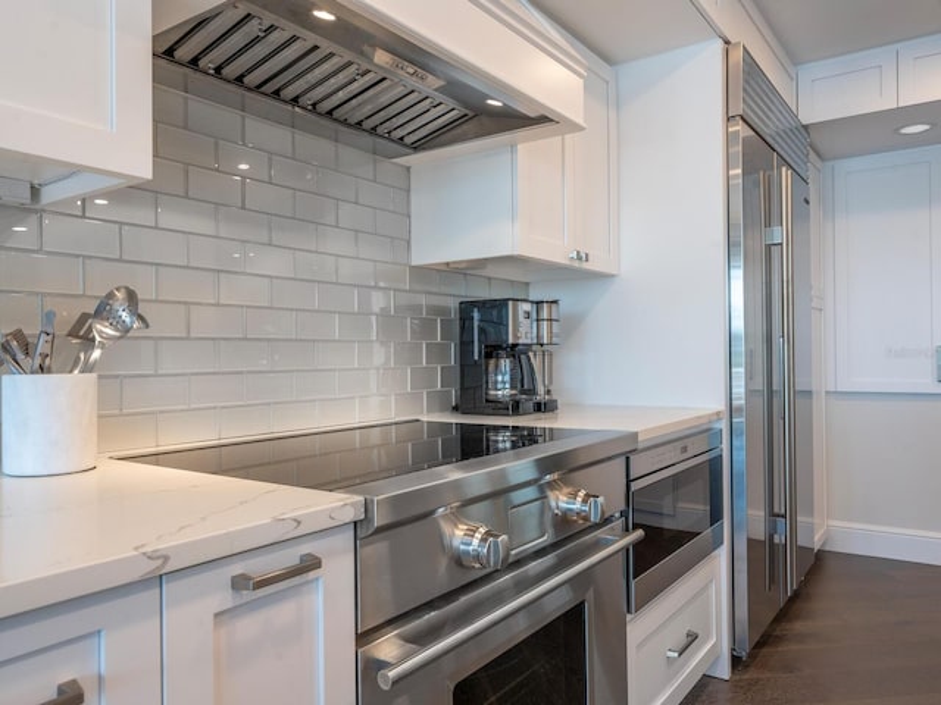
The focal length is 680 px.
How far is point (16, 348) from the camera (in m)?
1.113
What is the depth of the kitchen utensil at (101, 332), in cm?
121.1
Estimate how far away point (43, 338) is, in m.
1.127
